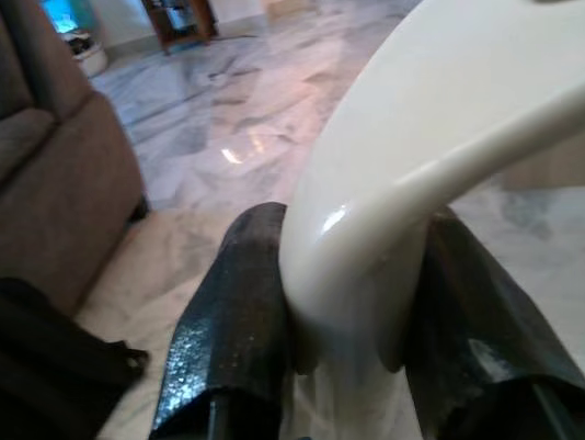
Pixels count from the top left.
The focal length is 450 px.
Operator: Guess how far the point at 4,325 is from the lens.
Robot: 878 mm
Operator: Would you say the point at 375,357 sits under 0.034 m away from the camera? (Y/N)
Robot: N
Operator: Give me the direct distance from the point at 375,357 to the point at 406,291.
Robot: 14 mm
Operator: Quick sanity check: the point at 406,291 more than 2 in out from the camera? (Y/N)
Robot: Y
